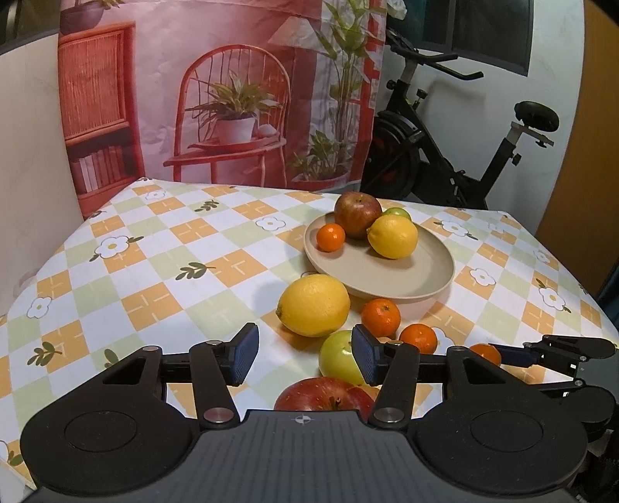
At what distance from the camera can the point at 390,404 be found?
6.5 cm

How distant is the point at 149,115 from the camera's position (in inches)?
25.27

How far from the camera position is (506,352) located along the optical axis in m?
0.213

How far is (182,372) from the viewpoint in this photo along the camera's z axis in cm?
9.2

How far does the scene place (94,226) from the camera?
1.274 ft

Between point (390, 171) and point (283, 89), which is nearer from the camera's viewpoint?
point (283, 89)

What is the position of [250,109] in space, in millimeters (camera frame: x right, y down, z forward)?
(-174, -497, 846)

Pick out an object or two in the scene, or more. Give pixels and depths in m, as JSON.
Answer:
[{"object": "red apple", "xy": [358, 215], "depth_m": 0.367}, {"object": "beige plate", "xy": [387, 279], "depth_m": 0.338}, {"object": "mandarin", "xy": [331, 237], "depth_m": 0.357}, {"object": "lemon", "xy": [313, 305], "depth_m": 0.236}, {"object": "exercise bike", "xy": [431, 149], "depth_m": 1.189}, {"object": "green apple", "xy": [337, 360], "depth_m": 0.204}]

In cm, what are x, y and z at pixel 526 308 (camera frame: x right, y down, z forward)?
(30.9, 6.4, 31.0)

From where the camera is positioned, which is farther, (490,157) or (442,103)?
(442,103)

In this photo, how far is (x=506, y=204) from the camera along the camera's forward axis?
122.1 cm

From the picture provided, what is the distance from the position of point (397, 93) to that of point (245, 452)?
4.903 ft

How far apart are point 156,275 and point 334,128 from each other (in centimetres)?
105.1

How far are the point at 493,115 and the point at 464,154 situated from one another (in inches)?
11.19

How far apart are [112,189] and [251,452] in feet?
2.788

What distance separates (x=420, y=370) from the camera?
0.313ft

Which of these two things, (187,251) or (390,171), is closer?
(187,251)

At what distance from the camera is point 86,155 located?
56.8cm
